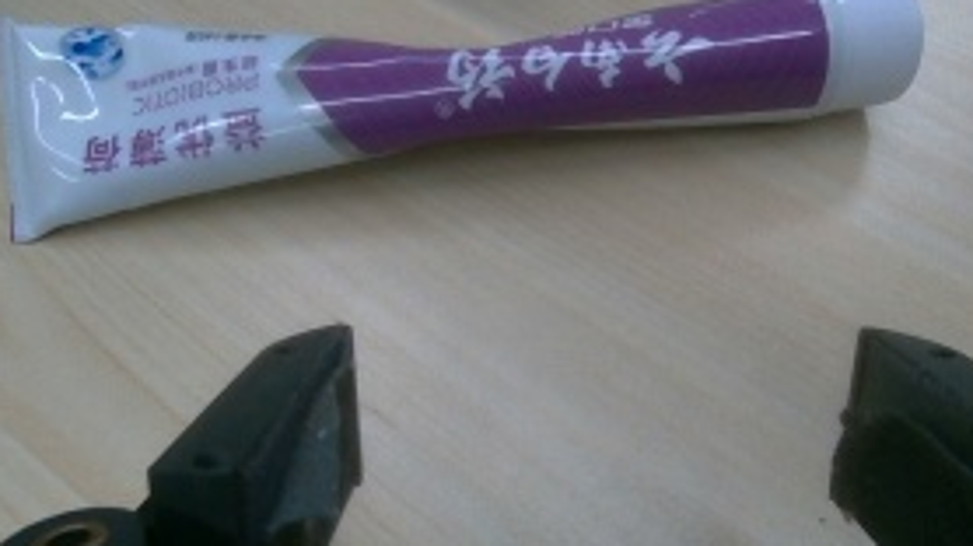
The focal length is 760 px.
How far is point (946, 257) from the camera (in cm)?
16.4
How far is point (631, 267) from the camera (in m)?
0.161
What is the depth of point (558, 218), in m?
0.167
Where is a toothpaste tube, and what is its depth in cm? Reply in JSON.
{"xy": [159, 113], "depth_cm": 15.5}
